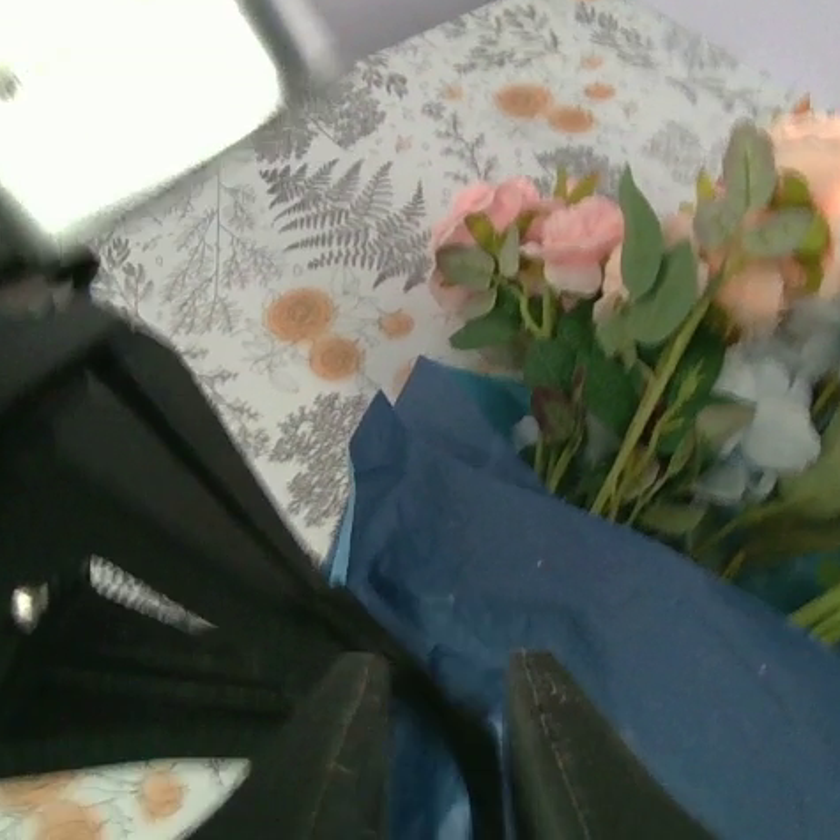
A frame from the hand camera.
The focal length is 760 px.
tool tip to the blue paper at <794, 747> - 17 centimeters
